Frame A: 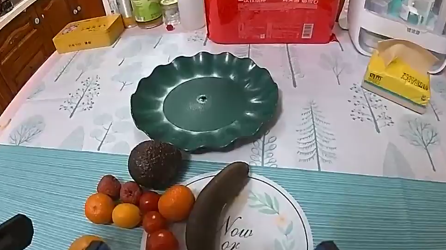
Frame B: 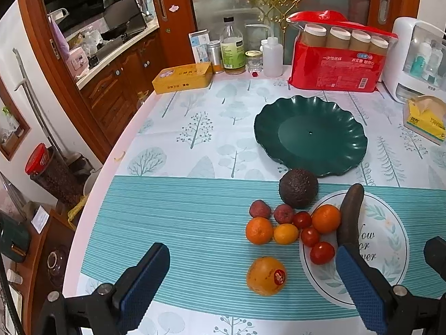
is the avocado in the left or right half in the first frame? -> left
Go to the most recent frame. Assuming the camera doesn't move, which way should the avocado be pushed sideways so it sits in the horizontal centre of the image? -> left
